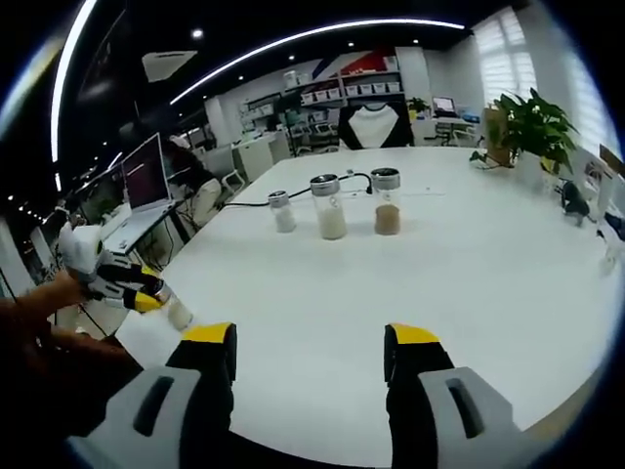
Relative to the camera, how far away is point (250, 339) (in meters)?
0.264

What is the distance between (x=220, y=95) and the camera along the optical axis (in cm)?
469.0

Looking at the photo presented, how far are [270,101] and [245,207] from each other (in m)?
5.276

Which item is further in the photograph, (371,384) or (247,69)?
(247,69)

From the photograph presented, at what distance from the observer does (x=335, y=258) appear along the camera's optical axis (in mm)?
378

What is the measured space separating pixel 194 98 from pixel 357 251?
22.072 ft

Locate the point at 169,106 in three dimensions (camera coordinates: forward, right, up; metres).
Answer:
(1.364, -1.374, 1.236)

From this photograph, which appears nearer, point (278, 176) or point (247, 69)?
point (278, 176)

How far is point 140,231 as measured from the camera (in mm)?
463

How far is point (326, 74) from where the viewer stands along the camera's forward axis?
3954 mm

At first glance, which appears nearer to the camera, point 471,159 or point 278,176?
point 471,159

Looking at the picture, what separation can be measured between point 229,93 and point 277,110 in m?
2.938

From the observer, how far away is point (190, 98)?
4315 millimetres

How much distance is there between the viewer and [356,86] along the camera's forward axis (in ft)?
12.552

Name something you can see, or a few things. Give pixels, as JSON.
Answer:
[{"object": "desk", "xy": [488, 264]}, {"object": "small clear bottle", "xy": [179, 312]}]

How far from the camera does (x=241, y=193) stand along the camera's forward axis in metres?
0.834

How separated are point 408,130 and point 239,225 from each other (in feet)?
3.292

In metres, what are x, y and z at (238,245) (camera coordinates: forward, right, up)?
(0.491, -0.178, -0.030)
